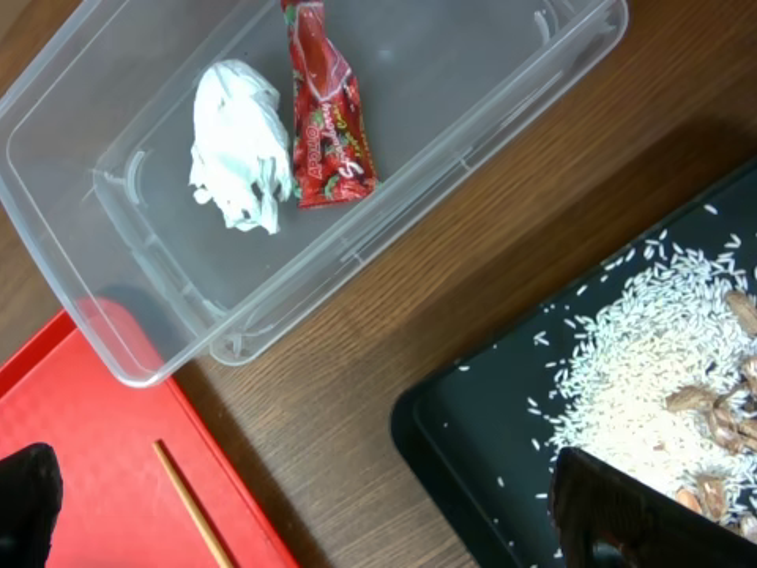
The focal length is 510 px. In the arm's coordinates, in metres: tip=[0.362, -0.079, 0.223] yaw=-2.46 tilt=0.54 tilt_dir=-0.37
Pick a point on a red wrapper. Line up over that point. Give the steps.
Red wrapper: at (335, 171)
Spot straight below the gripper: (411, 350)
Gap right in the image ≈ -0.044 m
Gap up in the image ≈ 0.109 m
Image right, in the arm's axes = (cos(yaw), sin(yaw)) = (cos(-2.46), sin(-2.46)) = (-0.777, -0.630)
Image up, in the arm's axes = (-sin(yaw), cos(yaw)) = (0.630, -0.777)
Move = gap right × image right + gap up × image up = -0.044 × (-0.777, -0.630) + 0.109 × (0.630, -0.777) = (0.103, -0.057) m
Goal = tip + move = (0.362, -0.079) + (0.103, -0.057) = (0.465, -0.136) m
Distance to move = √(0.103² + (-0.057)²) = 0.118 m
Lined up to begin with (within 0.02 m)? 0.118 ≥ 0.02, so no
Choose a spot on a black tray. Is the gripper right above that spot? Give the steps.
Black tray: at (464, 425)
Spot straight below the gripper: (411, 350)
Gap right in the image ≈ 0.031 m
Gap up in the image ≈ -0.042 m
Image right, in the arm's axes = (cos(yaw), sin(yaw)) = (cos(-2.46), sin(-2.46)) = (-0.777, -0.630)
Image up, in the arm's axes = (-sin(yaw), cos(yaw)) = (0.630, -0.777)
Move = gap right × image right + gap up × image up = 0.031 × (-0.777, -0.630) + (-0.042) × (0.630, -0.777) = (-0.051, 0.013) m
Goal = tip + move = (0.362, -0.079) + (-0.051, 0.013) = (0.311, -0.066) m
Distance to move = √((-0.051)² + 0.013²) = 0.053 m
Lined up (within 0.02 m)? 0.053 ≥ 0.02, so no
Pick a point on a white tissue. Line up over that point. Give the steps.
White tissue: at (240, 136)
Spot straight below the gripper: (411, 350)
Gap right in the image ≈ -0.102 m
Gap up in the image ≈ 0.132 m
Image right, in the arm's axes = (cos(yaw), sin(yaw)) = (cos(-2.46), sin(-2.46)) = (-0.777, -0.630)
Image up, in the arm's axes = (-sin(yaw), cos(yaw)) = (0.630, -0.777)
Move = gap right × image right + gap up × image up = -0.102 × (-0.777, -0.630) + 0.132 × (0.630, -0.777) = (0.162, -0.038) m
Goal = tip + move = (0.362, -0.079) + (0.162, -0.038) = (0.524, -0.117) m
Distance to move = √(0.162² + (-0.038)²) = 0.166 m
Lined up to begin with (within 0.02 m)? 0.166 ≥ 0.02, so no
